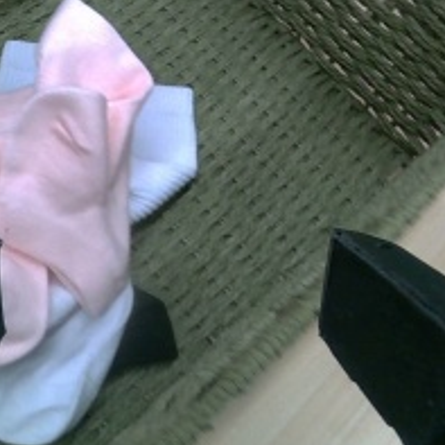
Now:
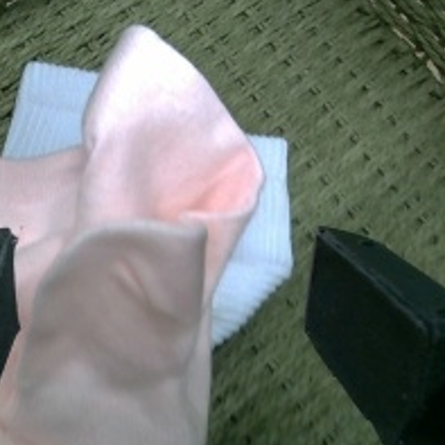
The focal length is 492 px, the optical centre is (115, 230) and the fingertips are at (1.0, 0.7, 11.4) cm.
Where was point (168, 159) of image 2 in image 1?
[90, 72]
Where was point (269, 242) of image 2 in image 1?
[178, 153]
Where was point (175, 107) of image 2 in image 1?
[91, 40]
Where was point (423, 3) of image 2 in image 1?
out of view
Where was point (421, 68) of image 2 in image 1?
[296, 43]
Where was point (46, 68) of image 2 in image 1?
[19, 44]
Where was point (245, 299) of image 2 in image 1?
[158, 185]
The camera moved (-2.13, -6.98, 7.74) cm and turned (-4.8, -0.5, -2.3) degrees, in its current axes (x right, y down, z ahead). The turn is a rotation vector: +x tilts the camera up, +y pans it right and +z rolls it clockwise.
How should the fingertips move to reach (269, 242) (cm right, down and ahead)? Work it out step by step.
In image 1: (178, 153)
Lens distortion: small
With the camera's turn undone = (178, 153) rotated by (4.8, 0.5, 2.3) degrees = (187, 113)
Disparity in y = 113 − 242 = -129 px
Pixels from centre = 113 − 230 = -117 px
Depth = (focal length × move down − pixels from centre × move ahead) ÷ disparity = (492 × (-6.98) − (-117) × 7.74) ÷ (-129) = (-3434.16 − (-905.58)) ÷ (-129) = -2528.58 ÷ (-129) = 19.6 cm
Right of the camera = (x − centre x) × depth ÷ focal length = (269 − 115) × 19.6 ÷ 492 = 6.1 cm
Down from the camera = (y − centre y) × depth ÷ focal length = (242 − 230) × 19.6 ÷ 492 = 0.5 cm
Offset = (right, down, depth) − fingertips = (6.1, 0.5, 19.6) − (1.0, 0.7, 11.4) = (5.1, -0.2, 8.2) cm
Between the fingers? no
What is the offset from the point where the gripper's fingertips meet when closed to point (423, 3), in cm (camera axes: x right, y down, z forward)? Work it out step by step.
In image 1: out of view, so can't triangulate
Depth by eye ≈ 23.0 cm
Right of the camera ≈ 14.6 cm
Down from the camera ≈ -10.8 cm
Offset = (right, down, depth) − fingertips = (14.6, -10.8, 23.0) − (1.0, 0.7, 11.4) = (13.6, -11.5, 11.6) cm
Between the fingers? no
